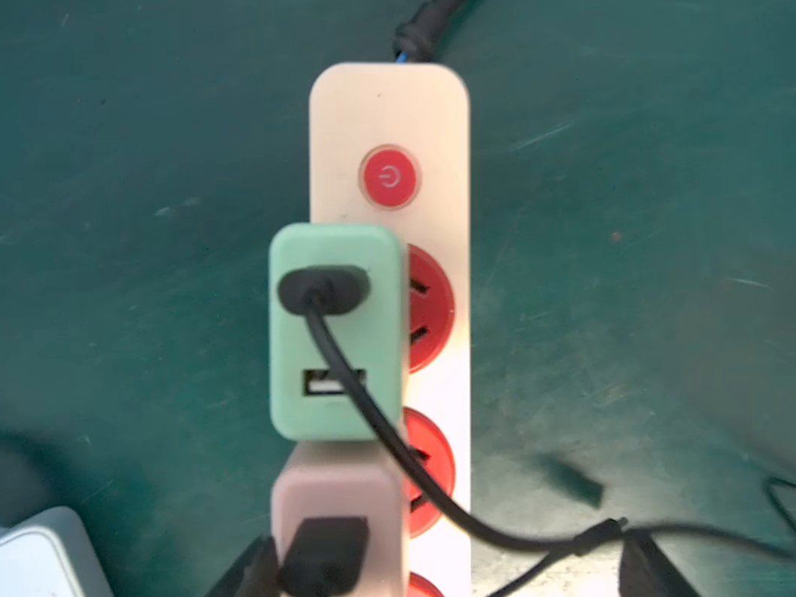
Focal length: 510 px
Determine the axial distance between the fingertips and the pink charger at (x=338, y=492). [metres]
0.006m

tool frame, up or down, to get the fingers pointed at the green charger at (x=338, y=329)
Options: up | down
up

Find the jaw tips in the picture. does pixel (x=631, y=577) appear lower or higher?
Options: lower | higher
lower

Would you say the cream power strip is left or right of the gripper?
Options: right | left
left

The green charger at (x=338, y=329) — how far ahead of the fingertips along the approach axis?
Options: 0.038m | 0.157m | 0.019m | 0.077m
0.019m

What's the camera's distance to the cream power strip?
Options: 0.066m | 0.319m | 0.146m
0.146m

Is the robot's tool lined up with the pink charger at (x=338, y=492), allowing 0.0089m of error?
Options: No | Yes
No

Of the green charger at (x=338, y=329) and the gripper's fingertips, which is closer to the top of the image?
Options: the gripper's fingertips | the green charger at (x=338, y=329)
the green charger at (x=338, y=329)

